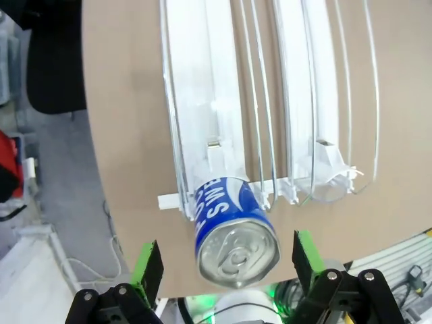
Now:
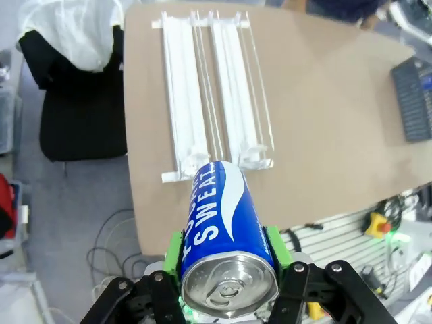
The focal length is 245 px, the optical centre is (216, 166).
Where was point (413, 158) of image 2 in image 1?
out of view
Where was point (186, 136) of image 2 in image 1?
[204, 123]
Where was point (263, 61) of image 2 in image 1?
out of view
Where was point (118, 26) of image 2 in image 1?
out of view
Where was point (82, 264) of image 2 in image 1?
[98, 214]
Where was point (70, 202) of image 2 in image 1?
[80, 147]
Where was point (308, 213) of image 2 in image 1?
[383, 238]
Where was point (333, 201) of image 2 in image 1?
[415, 219]
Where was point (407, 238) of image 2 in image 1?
out of view
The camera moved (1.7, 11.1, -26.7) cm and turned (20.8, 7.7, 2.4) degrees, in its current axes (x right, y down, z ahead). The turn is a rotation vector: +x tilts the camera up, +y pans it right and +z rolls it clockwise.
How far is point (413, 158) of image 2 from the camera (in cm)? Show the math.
Match in image 1: out of view, so can't triangulate
Depth ≈ 69.2 cm
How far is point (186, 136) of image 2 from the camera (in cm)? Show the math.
Match in image 1: (204, 123)
Lens distortion: small
Without the rotation = (204, 123) rotated by (-20.8, -7.7, -2.4) degrees = (170, 214)
Parallax in y = 214 - 136 = 78 px
Pixels from centre = 214 - 166 = 48 px
Depth = (focal length * move down - pixels from centre * move ahead) / parallax = (245 * 11.1 - 48 * (-26.7)) / 78 = (2719.5 - (-1281.6)) / 78 = 4001.1 / 78 = 51.3 cm
